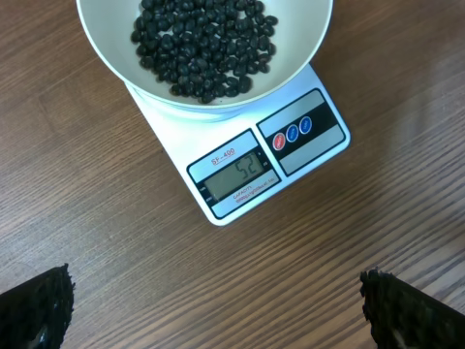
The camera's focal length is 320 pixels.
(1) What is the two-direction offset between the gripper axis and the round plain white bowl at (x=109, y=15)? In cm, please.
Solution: left 8.6 and up 7.6
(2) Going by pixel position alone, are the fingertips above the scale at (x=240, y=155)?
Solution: no
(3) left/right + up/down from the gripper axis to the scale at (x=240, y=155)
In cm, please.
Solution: right 1.4 and down 3.5
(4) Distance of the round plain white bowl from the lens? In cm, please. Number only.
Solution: 23.4
